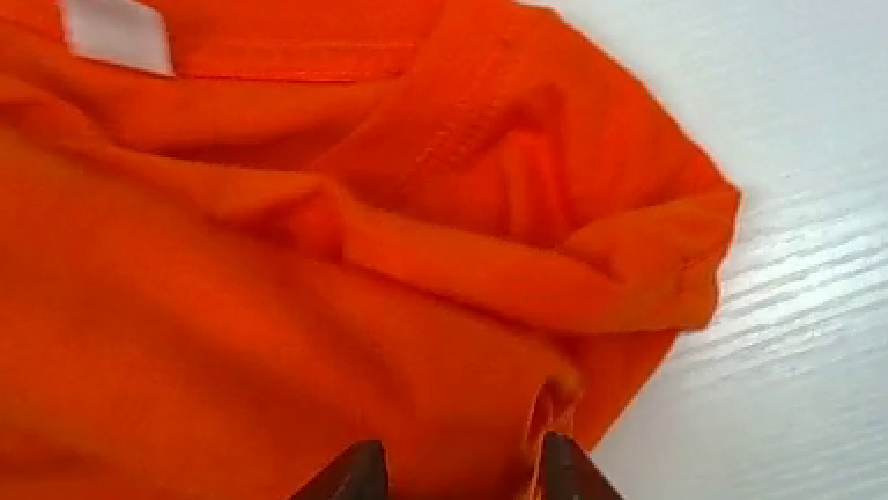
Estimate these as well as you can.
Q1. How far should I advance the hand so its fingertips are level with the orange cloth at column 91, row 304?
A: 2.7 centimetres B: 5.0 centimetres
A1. B

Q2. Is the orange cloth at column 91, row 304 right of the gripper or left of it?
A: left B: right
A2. A

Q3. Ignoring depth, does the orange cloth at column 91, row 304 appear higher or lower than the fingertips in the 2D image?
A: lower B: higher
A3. B

